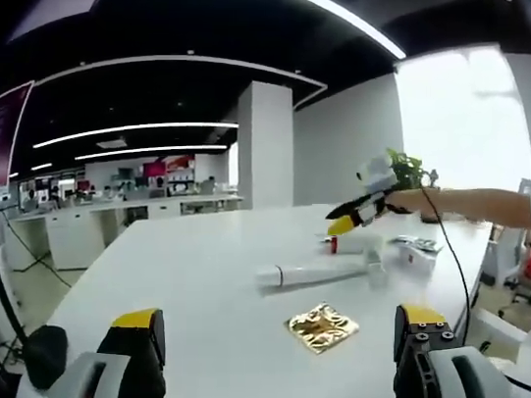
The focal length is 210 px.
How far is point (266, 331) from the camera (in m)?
0.21
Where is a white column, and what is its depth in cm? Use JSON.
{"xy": [266, 105], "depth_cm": 293.0}
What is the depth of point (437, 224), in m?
0.71
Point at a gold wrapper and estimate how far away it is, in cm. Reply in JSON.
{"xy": [320, 326], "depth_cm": 21.0}
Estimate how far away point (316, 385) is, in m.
0.13
